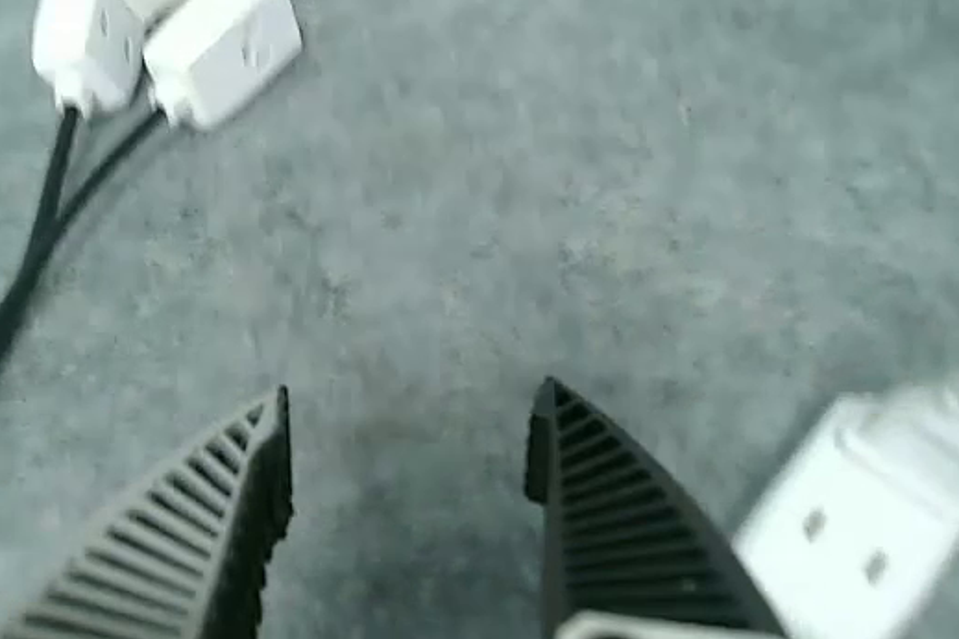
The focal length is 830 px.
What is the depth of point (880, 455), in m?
0.163
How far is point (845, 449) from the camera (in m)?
0.164
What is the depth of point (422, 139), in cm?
25.2
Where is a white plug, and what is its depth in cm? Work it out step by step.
Location: (226, 43)
Opposite edges: (183, 3), (264, 87)
Span in the image = sqrt((264 - 183)^2 + (87 - 3)^2) = 117 px
Real span: about 3.4 cm
Depth = focal length * real span / span in the image = 830 * 3.4 / 117 = 24.1 cm
